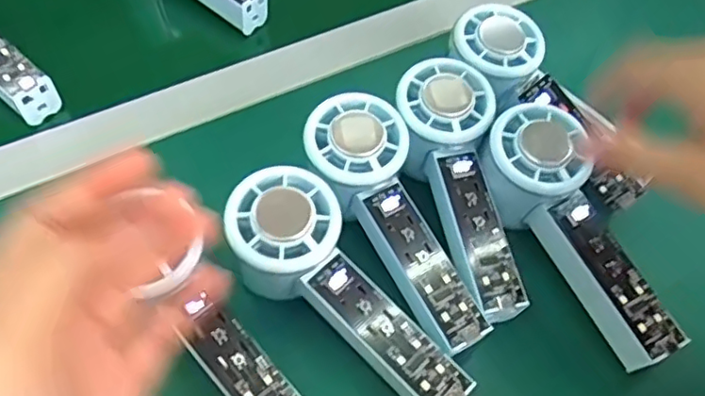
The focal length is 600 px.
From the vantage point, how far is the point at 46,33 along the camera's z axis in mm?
745

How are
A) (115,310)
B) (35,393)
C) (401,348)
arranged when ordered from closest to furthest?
(35,393) < (115,310) < (401,348)

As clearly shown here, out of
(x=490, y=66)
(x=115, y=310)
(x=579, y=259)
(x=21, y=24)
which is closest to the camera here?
(x=115, y=310)

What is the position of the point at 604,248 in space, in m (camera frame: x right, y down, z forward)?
(0.136, 0.027, 0.322)

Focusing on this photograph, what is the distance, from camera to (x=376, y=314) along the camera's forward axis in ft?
0.989

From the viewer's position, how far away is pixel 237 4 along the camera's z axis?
0.430 meters

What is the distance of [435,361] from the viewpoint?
11.57 inches

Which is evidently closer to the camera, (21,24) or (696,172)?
(696,172)

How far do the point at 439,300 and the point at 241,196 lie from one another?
0.379ft

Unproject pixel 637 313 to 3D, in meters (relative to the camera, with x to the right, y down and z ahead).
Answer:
(0.148, 0.060, 0.311)

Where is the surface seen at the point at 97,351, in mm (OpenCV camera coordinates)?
(-87, 52, 205)

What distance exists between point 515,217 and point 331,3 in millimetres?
1387

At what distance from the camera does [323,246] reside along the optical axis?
0.989 ft

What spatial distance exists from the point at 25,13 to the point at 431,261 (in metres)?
0.655

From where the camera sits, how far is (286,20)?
169.2cm

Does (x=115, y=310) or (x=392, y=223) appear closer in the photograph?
(x=115, y=310)

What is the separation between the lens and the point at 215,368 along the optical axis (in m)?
0.284

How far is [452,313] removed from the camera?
0.308 meters

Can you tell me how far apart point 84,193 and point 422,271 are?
17.5 centimetres

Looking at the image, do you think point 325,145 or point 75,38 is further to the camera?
point 75,38

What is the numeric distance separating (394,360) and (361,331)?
2.1 cm

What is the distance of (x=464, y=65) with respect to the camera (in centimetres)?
35.6

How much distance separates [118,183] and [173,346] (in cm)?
6.6
